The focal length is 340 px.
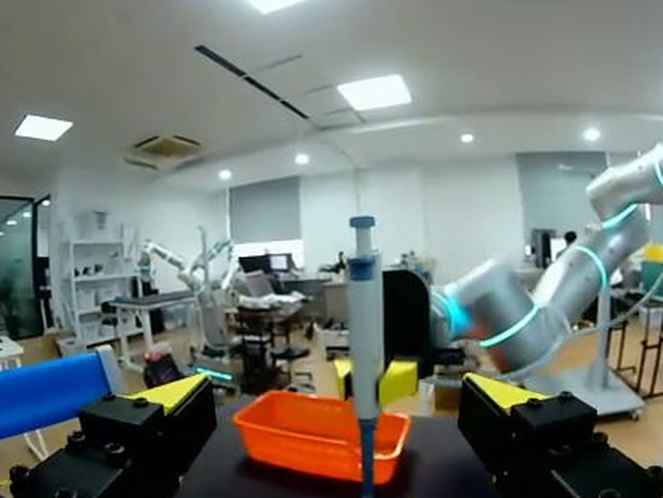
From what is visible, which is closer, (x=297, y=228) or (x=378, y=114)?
(x=378, y=114)

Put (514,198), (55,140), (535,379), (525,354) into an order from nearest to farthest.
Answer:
(525,354) → (535,379) → (55,140) → (514,198)

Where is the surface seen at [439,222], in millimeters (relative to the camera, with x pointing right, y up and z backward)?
(1668, 414, -5115)

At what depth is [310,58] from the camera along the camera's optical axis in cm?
236.7

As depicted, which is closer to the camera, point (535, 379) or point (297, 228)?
point (535, 379)

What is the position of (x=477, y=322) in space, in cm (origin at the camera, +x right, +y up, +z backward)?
(19.9, -9.9, -42.7)

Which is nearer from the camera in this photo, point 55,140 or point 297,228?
point 55,140

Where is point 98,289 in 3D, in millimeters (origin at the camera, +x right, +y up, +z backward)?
(-3242, -556, -3931)

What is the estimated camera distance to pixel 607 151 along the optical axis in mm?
4123

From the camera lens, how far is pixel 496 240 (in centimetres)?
481.7

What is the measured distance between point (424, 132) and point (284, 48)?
2297 millimetres

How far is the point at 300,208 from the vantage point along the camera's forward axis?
5.979 meters

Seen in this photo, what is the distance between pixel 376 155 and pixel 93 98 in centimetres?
387.4

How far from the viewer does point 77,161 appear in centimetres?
364.2

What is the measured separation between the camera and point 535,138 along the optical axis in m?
3.971

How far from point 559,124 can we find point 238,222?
5694 millimetres

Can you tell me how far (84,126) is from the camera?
2.746m

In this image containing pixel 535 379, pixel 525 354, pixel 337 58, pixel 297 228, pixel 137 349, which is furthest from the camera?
pixel 297 228

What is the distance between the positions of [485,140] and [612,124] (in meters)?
1.863

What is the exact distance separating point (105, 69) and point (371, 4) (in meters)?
2.009

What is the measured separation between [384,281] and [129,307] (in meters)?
3.260

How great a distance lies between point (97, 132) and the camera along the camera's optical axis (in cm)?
299.0

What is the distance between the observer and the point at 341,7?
174.7 centimetres
